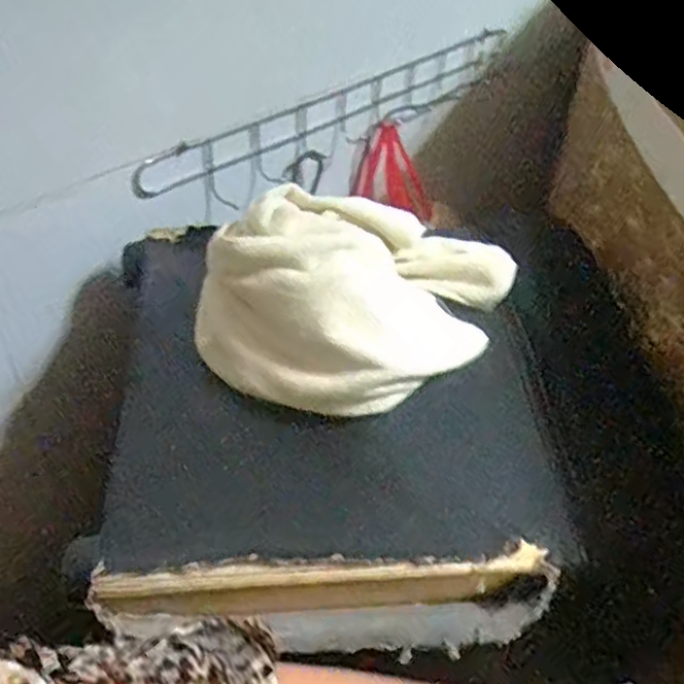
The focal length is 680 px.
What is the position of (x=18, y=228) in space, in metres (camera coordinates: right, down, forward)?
(-0.251, -0.088, 0.524)

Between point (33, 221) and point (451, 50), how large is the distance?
0.54 meters

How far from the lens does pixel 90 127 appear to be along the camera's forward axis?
48.9cm

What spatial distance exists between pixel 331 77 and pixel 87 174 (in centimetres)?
29.1

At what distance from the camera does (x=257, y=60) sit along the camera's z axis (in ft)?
1.99

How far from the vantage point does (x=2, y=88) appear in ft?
1.23

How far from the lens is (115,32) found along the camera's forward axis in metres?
0.44

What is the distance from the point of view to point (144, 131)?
1.784 ft

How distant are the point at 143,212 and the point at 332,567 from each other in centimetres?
38.3

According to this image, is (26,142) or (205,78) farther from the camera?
(205,78)

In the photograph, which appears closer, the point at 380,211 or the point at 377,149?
the point at 380,211

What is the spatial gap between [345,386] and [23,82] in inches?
10.11

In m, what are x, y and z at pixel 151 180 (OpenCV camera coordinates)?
(-0.166, -0.141, 0.590)

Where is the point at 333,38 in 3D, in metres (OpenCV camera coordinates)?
(-0.009, -0.301, 0.671)

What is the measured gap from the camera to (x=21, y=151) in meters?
0.45

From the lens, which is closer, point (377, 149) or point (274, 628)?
point (274, 628)

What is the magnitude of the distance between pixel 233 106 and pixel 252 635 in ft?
1.56

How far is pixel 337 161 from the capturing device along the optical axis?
0.76 metres

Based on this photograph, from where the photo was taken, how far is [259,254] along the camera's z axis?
1.346ft

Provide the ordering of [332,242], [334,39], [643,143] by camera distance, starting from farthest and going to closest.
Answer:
[334,39] → [643,143] → [332,242]

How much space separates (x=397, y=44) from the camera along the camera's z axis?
0.75 metres

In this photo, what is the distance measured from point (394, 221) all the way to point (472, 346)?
0.11 metres

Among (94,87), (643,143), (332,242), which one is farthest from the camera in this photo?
(643,143)
